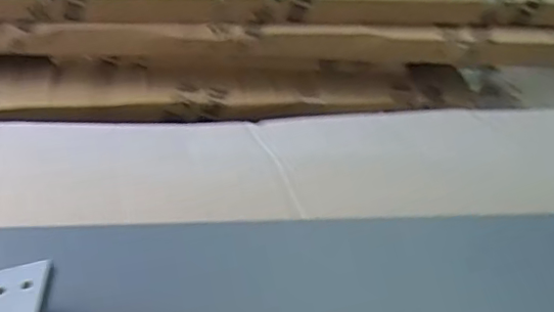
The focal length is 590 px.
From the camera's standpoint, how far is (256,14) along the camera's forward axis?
133.8 cm

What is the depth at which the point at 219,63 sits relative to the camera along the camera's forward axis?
131.6cm

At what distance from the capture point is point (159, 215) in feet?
2.580

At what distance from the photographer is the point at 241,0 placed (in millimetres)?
1328

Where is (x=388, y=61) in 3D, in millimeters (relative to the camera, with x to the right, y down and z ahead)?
(242, -209, 1457)

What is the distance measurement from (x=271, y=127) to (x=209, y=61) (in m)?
0.316

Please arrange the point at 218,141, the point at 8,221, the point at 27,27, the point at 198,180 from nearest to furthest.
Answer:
the point at 8,221 → the point at 198,180 → the point at 218,141 → the point at 27,27

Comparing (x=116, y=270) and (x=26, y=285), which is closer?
(x=26, y=285)

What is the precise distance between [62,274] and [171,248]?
148 mm

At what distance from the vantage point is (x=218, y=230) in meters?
0.786

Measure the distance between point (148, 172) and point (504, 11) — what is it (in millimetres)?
981

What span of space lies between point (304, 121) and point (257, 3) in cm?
37.5

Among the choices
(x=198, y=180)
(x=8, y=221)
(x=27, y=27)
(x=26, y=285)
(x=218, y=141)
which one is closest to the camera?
(x=26, y=285)

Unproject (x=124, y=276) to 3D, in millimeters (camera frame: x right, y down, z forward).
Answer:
(-201, 159, 754)

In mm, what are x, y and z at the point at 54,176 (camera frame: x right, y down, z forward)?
(-331, 28, 842)

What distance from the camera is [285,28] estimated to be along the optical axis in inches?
52.99

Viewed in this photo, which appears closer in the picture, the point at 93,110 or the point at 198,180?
the point at 198,180

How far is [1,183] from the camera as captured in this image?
0.804m

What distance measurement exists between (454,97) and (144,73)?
0.683 metres

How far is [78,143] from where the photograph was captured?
0.950 metres

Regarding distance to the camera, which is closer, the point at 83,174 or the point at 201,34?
the point at 83,174

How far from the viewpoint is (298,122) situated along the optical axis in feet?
3.546

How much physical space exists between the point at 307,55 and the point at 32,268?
3.075 ft
